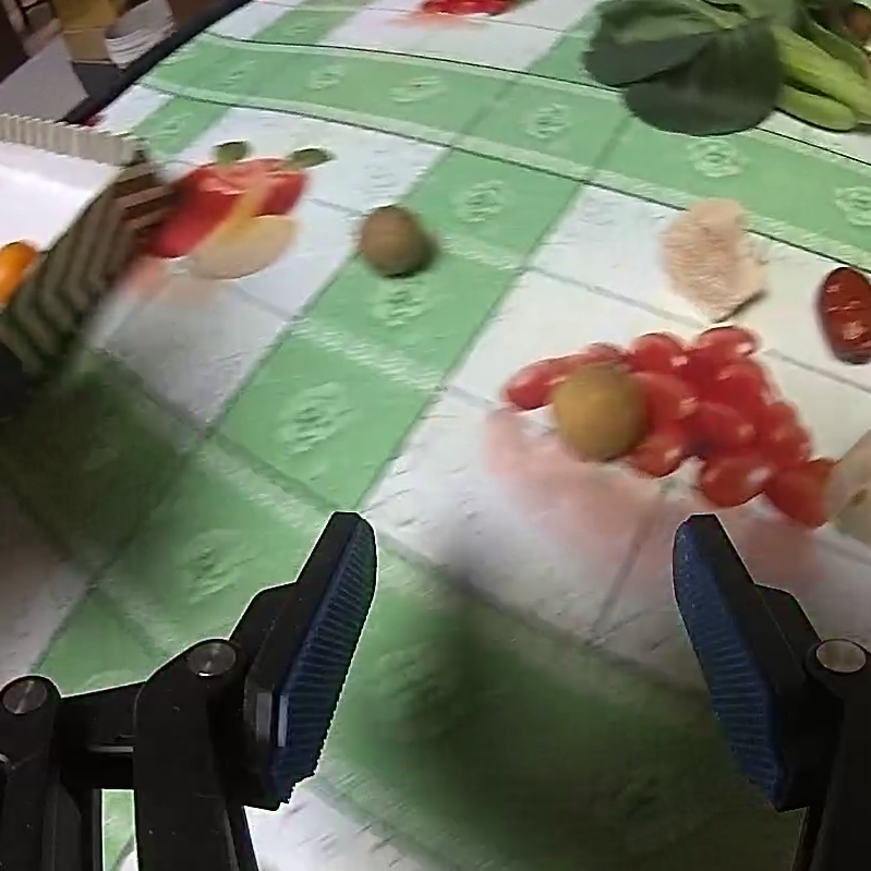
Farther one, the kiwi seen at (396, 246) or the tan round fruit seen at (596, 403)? the kiwi
